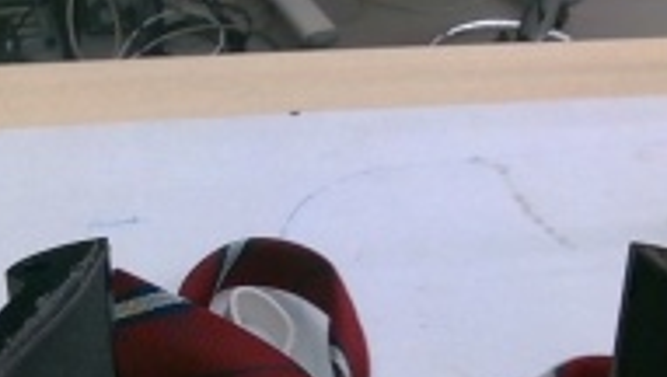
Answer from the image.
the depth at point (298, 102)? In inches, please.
10.8in
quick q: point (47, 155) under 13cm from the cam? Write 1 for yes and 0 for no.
0
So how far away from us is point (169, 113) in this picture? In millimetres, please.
266mm
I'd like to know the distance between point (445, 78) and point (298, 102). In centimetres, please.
6.2cm
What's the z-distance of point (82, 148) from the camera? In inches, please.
9.1in
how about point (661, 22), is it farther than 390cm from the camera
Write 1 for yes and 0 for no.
0
